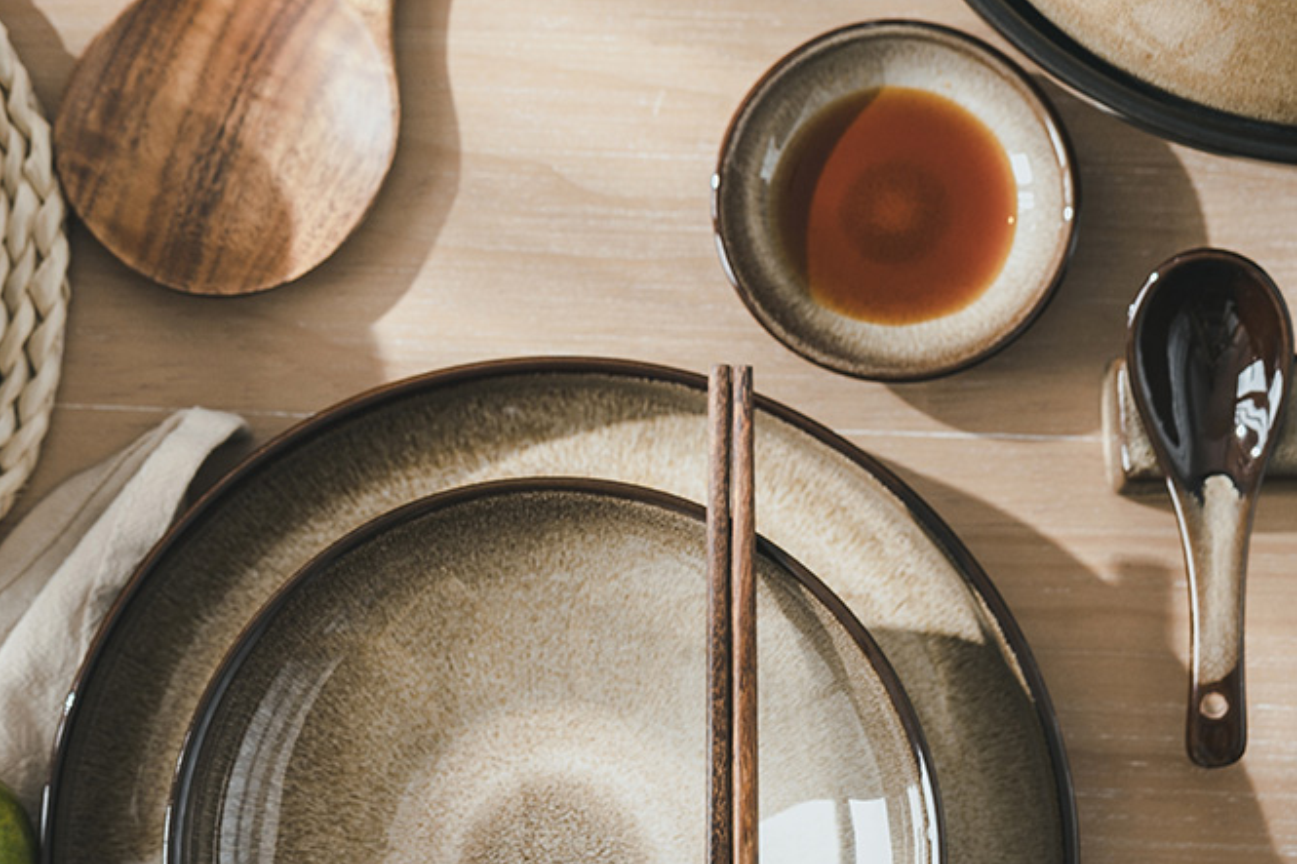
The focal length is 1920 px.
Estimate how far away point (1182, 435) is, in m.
0.491
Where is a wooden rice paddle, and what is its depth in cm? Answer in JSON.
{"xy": [283, 53], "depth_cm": 52.1}
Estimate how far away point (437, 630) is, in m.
0.464
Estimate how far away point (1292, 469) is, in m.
0.496
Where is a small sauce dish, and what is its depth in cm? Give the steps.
Location: (894, 201)
Endpoints: (714, 190), (1077, 209)
Span in the image = √((1077 − 714)² + (209 − 190)²) = 363 px
True span ≈ 9.6 cm
Depth = focal length × true span / span in the image = 1920 × 9.6 / 363 = 50.8 cm
